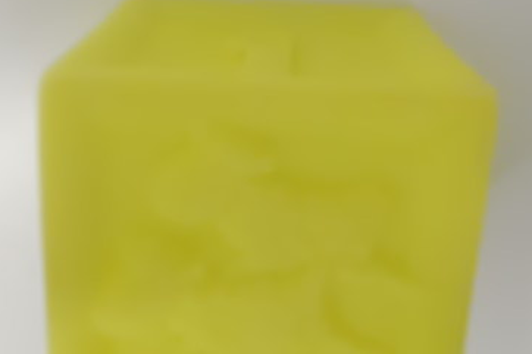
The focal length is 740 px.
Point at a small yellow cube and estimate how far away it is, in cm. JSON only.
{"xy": [265, 168], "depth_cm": 9.2}
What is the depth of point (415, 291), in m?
0.095
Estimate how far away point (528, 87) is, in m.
0.142
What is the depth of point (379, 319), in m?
0.097
